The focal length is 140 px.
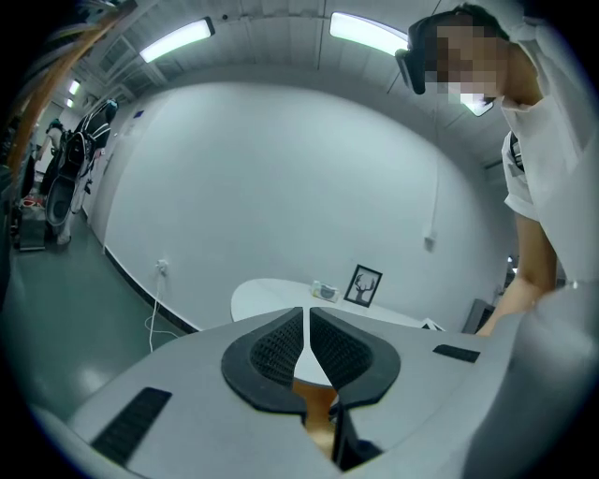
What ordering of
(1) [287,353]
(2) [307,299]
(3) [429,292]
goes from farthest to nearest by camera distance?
(3) [429,292]
(2) [307,299]
(1) [287,353]

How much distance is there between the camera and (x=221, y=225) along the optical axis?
829 millimetres

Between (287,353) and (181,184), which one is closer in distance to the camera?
(287,353)

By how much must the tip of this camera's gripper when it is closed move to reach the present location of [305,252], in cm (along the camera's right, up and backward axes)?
(0.2, -2.8, -71.9)

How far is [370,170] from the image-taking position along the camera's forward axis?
0.849 meters

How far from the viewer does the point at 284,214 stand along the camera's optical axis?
0.834 meters

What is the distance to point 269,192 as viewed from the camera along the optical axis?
2.750ft

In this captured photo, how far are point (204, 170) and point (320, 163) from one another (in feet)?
2.709

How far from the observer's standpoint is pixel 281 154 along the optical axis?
847 millimetres

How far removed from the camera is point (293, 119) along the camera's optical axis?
85.8 cm

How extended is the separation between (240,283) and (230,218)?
0.411 metres

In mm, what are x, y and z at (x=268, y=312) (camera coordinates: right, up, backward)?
(-99, -204, -358)

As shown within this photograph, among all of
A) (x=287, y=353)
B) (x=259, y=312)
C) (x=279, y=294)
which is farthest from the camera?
(x=279, y=294)

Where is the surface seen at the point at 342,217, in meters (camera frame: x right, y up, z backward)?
(0.232, 0.127, -0.837)

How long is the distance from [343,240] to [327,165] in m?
0.497

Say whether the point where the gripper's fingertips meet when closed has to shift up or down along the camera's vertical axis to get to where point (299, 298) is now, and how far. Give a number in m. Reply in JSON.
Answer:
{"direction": "down", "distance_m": 0.188}

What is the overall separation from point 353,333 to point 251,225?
0.849 meters

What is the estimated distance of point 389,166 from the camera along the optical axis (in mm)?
852

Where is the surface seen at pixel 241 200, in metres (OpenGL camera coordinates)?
(-0.398, 0.239, -0.836)

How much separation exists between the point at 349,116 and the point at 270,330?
4.352 feet

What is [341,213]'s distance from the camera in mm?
838

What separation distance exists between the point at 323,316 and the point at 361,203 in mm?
873

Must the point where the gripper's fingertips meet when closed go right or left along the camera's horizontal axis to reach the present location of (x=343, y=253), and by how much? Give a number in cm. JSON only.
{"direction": "right", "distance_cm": 22.8}

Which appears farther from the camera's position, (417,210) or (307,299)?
(417,210)

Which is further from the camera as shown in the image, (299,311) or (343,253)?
(343,253)

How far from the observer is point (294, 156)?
847 millimetres

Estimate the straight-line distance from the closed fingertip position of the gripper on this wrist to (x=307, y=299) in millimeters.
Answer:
486
